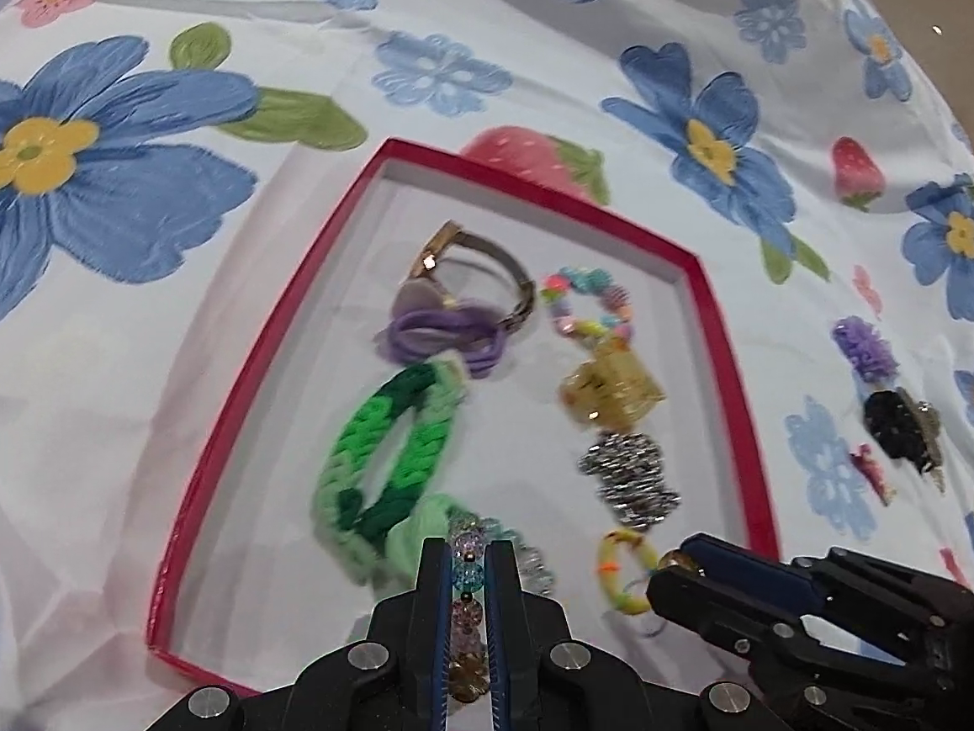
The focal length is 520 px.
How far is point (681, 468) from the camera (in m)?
0.227
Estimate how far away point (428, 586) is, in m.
0.098
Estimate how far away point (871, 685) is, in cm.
9.3
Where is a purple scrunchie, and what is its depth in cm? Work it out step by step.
Location: (468, 327)
Opposite edges: (389, 325), (505, 347)
Apparent span = √((505 - 389)² + (347 - 325)²) = 118 px
Actual span ≈ 4.9 cm
Depth = focal length · actual span / apparent span = 520 · 4.9 / 118 = 21.6 cm
